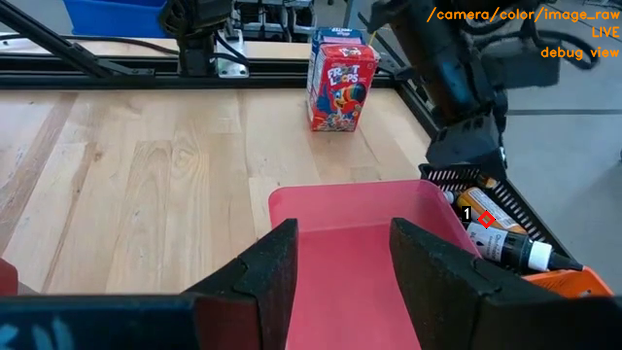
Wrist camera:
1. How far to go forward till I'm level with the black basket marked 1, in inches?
Looks like 8.8 inches.
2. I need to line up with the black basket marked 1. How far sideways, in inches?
Approximately 7.5 inches right.
